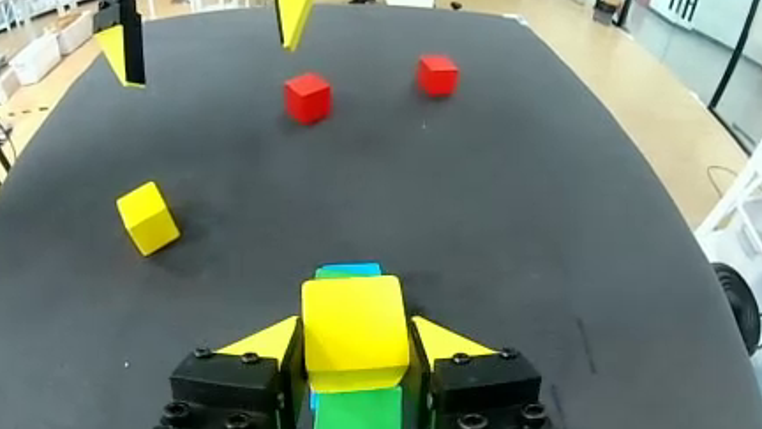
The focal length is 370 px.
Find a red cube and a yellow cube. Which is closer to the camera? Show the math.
Red cube: at (306, 92), depth ≈ 30.3 cm
Yellow cube: at (143, 212), depth ≈ 20.4 cm
Compare the depths: 20.4 < 30.3
Answer: yellow cube
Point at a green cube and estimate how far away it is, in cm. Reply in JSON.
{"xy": [360, 421], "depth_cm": 11.1}
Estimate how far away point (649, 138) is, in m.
1.722
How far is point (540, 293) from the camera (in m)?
0.216
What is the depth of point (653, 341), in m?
0.186
